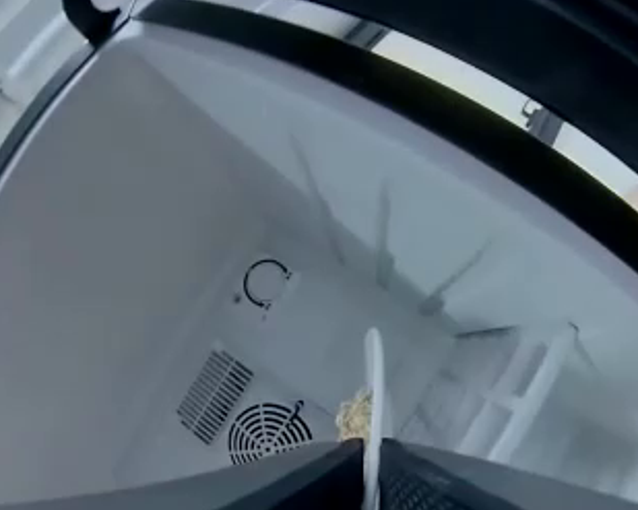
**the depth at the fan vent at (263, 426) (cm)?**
26.0 cm

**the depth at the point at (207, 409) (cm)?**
27.7 cm

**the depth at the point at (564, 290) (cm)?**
8.2 cm

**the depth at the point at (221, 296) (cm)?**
30.4 cm

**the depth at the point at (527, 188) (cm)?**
7.6 cm

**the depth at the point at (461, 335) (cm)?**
21.7 cm

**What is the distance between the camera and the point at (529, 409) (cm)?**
8.9 cm

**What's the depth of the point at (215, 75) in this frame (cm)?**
11.7 cm

